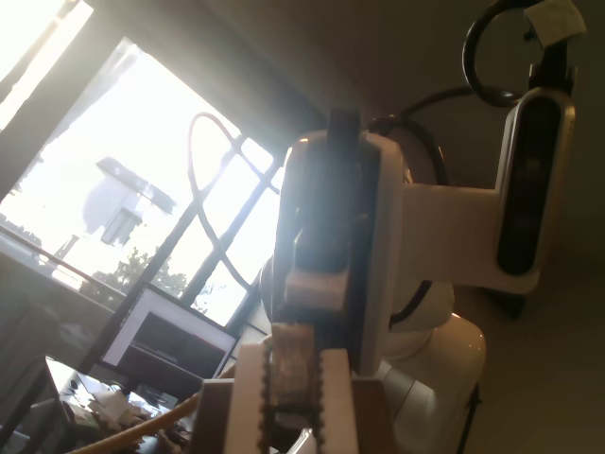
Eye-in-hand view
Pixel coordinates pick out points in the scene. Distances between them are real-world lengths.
The distance separating the spot at x=36, y=357 and the spot at x=48, y=104 is roughly 1.1 m.
Of the spot at x=164, y=325 and the spot at x=63, y=42, the one nearer the lens is the spot at x=164, y=325.
Going straight from the spot at x=41, y=248 to the spot at x=436, y=66 covers 1.9 m.
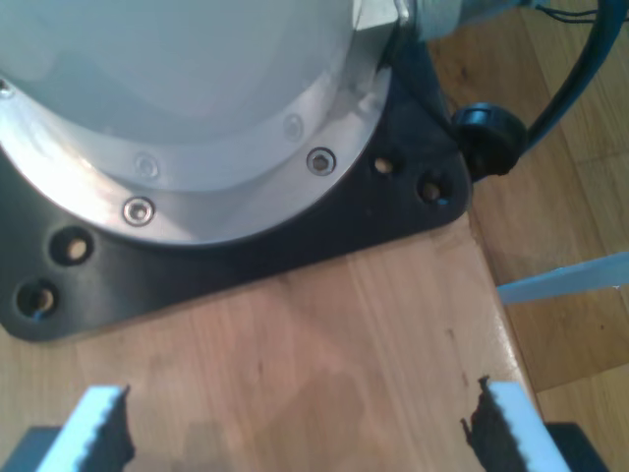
The distance separating the spot at x=553, y=137 and the black mounting plate located at x=294, y=231 is roughly 1.0 m.
Going straight from the spot at x=412, y=428 to the spot at x=47, y=326 covers 0.1 m.
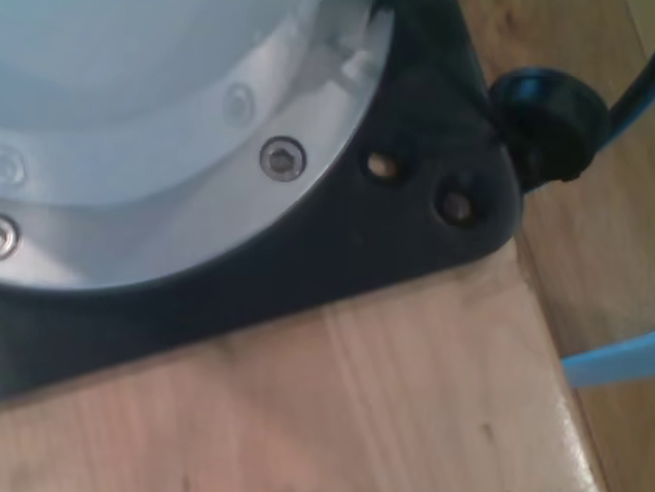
The distance separating the spot at x=133, y=310 and the spot at x=595, y=218 is roughly 1.0 m.
